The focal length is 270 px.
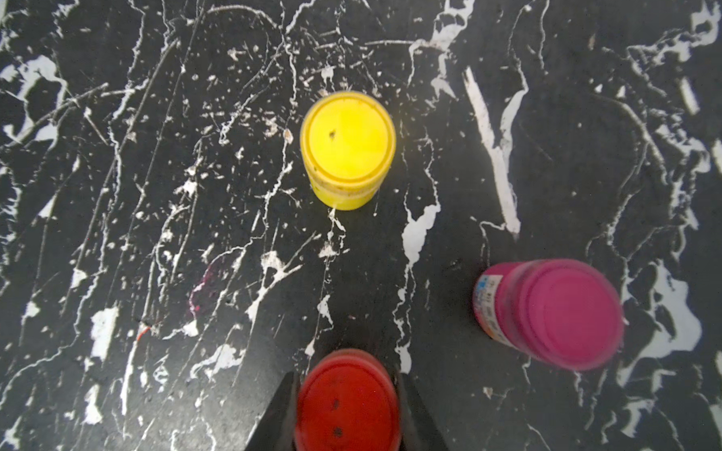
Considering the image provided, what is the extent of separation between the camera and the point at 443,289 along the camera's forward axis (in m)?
0.123

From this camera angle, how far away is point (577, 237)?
13.2 centimetres

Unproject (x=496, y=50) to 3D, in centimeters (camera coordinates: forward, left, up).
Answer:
(14.2, -6.9, 8.3)

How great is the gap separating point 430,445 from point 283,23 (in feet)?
0.545

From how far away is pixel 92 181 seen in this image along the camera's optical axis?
115 millimetres

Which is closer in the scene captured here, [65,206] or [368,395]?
[368,395]

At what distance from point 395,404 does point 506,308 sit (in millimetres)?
51

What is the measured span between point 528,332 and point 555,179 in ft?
0.263

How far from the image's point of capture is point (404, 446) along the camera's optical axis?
76 millimetres

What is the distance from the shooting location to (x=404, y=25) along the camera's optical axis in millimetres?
139

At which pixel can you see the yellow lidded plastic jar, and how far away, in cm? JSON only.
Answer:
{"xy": [348, 148], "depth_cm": 9.3}

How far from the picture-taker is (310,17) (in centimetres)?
13.5

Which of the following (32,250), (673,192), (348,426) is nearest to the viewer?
(348,426)

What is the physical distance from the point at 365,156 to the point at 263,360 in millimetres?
88

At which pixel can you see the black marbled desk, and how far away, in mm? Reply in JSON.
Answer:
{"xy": [101, 239], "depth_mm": 112}

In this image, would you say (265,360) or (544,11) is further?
(544,11)

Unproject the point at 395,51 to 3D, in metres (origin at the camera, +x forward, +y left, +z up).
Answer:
(0.137, -0.017, 0.080)

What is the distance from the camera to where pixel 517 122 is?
0.138 m

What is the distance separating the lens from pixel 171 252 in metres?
0.114
